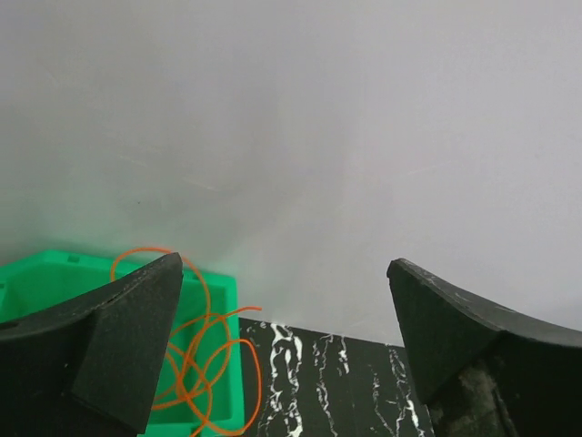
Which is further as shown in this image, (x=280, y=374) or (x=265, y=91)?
(x=280, y=374)

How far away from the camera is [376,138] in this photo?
203 millimetres

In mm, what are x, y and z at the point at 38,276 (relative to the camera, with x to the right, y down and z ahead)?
(-180, 39, 249)

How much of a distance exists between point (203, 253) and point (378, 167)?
151mm

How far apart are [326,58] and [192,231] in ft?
0.510

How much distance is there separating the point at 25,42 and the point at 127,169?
7.7 centimetres

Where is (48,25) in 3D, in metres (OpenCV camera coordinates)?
(-0.101, -0.082, 0.146)

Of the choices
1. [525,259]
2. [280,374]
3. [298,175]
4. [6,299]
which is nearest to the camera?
[298,175]

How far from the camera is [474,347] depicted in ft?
0.272

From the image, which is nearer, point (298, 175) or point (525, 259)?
point (298, 175)

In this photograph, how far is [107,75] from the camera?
16.4 cm

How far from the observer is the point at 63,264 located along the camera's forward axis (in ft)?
0.803

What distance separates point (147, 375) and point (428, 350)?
8.8 centimetres

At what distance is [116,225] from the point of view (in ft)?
0.821

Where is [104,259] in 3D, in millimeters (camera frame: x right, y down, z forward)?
(-141, 28, 265)

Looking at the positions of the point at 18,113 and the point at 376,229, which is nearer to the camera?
the point at 18,113

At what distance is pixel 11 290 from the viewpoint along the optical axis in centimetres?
24.8

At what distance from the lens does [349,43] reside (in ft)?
0.523

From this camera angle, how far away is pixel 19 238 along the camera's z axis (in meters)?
0.256

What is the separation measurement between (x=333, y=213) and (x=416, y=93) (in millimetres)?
101

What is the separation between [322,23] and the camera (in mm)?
152

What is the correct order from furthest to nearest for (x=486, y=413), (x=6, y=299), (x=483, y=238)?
1. (x=483, y=238)
2. (x=6, y=299)
3. (x=486, y=413)

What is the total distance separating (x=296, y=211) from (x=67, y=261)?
6.50 inches
